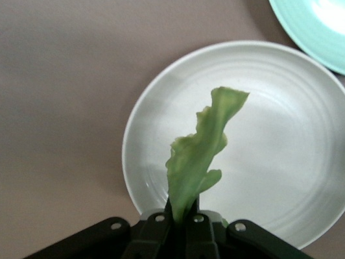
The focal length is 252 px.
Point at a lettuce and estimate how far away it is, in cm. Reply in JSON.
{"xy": [199, 148], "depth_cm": 13.0}
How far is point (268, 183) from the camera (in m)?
0.227
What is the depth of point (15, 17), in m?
0.206
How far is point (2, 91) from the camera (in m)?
0.221
